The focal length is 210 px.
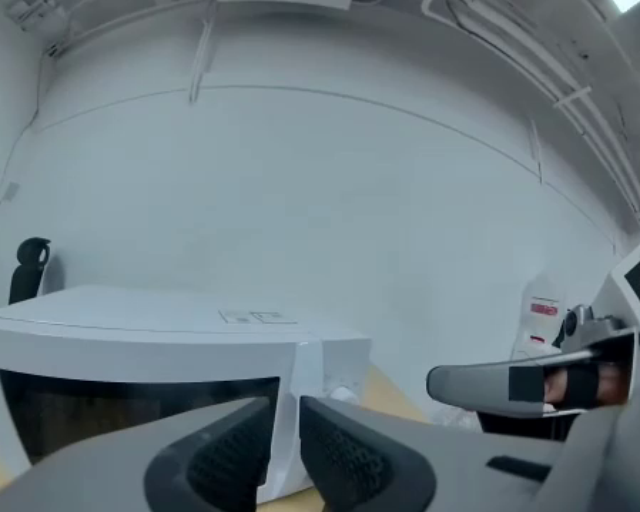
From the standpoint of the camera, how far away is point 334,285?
112.3 cm

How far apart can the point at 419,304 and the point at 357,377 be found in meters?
1.10

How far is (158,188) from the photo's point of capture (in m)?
1.01

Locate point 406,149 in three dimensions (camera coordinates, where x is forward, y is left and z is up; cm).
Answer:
(129.8, -54.6, 66.8)

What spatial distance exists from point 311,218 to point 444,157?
1008mm

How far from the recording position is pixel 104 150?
3.143ft

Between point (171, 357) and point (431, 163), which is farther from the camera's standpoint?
point (431, 163)

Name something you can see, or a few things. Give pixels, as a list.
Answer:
- oven [158, 358]

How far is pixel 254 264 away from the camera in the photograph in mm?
1061

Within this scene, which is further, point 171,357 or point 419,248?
point 419,248

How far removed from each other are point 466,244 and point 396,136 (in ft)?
2.61

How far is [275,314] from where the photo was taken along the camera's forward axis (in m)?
0.31

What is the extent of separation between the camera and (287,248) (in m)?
1.10

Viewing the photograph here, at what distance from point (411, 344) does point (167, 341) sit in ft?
4.26

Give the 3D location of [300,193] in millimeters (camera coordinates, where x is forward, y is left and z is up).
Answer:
(1142, 100, 334)

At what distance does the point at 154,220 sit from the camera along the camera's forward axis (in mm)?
989

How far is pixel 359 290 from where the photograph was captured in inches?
45.10

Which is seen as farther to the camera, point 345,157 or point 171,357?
point 345,157
